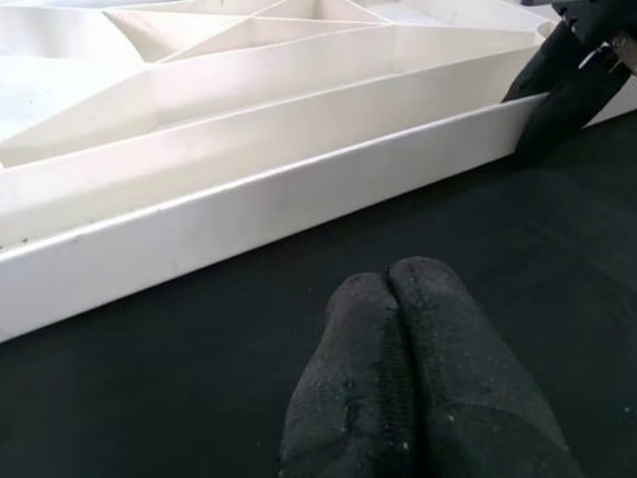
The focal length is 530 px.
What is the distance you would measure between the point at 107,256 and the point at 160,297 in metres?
0.027

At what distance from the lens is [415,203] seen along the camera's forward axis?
23.7cm

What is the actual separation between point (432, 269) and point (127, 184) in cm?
14.9

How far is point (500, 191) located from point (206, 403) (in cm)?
16.6

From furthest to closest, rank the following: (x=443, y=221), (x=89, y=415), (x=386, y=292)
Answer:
(x=443, y=221) > (x=89, y=415) > (x=386, y=292)

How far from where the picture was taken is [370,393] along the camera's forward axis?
6.2 cm

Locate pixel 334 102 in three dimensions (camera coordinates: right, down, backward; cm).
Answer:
(0.7, -6.0, -23.1)

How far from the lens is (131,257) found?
0.181 metres

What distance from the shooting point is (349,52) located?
11.43 inches

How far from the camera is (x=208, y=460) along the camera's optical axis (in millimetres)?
150

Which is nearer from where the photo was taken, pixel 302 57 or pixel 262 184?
pixel 262 184

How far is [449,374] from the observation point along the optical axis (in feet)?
0.207

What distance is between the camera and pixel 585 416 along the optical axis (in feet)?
0.534

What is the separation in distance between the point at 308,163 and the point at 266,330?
0.203 feet

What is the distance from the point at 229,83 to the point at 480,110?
0.402ft

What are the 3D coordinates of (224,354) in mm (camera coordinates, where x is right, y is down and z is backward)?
(-31, 38, -176)

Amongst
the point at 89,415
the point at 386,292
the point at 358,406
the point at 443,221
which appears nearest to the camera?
the point at 358,406

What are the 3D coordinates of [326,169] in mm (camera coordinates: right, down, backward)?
(3, -26, -200)

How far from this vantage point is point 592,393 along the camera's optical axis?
169 mm

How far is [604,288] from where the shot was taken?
0.665 feet

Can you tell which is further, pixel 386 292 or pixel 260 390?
pixel 260 390
